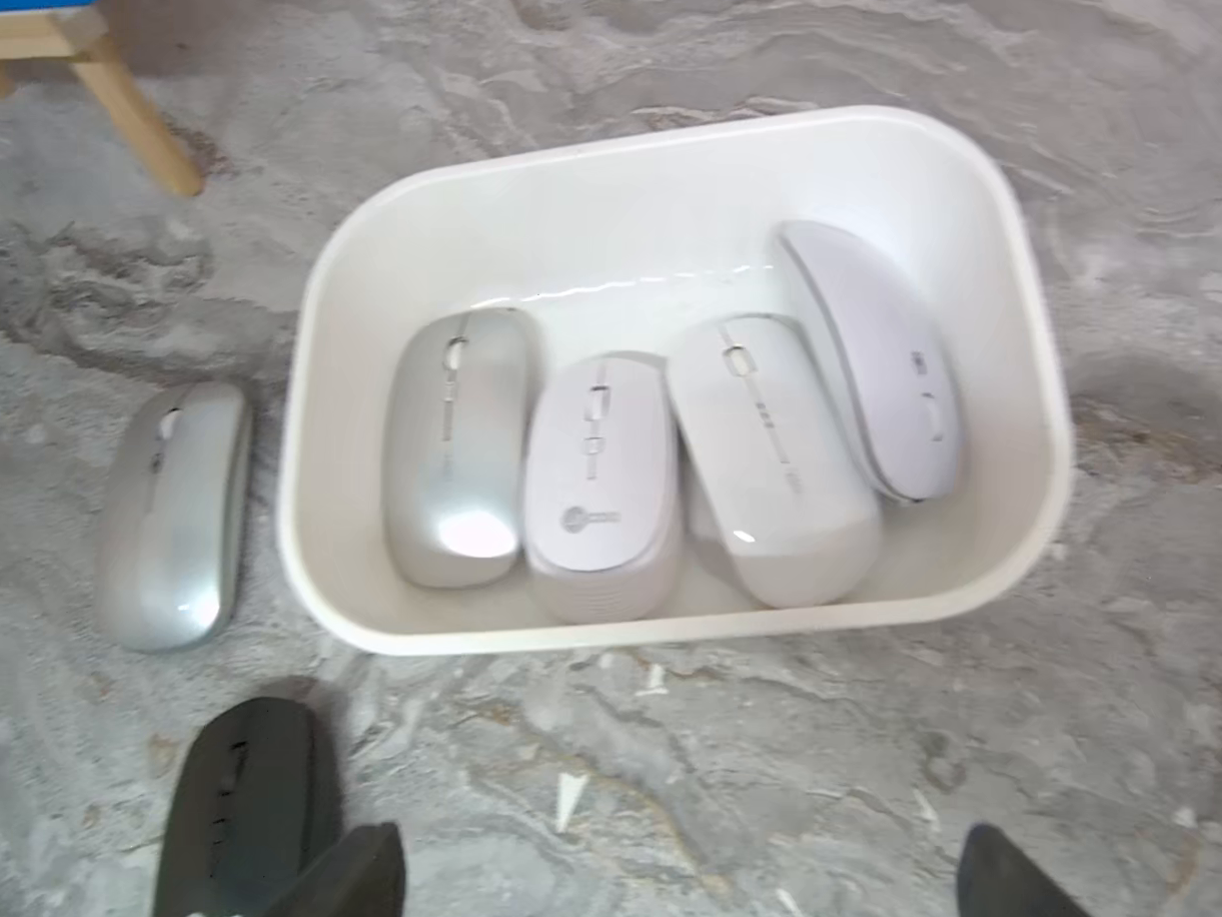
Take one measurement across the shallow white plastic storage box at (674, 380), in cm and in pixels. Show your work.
Real span ≈ 25.1 cm
Opposite edges: (286, 411), (1058, 351)
Span in the image = √((1058 - 286)² + (411 - 351)²) = 774 px
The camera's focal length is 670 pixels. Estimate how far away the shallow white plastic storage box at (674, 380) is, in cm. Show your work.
Distance = focal length · real span / span in the image = 670 · 25.1 / 774 = 21.7 cm
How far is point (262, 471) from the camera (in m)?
0.304
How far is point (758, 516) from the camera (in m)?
0.236
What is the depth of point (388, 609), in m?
0.244
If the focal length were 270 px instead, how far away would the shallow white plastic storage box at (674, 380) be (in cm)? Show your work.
Distance = focal length · real span / span in the image = 270 · 25.1 / 774 = 8.8 cm
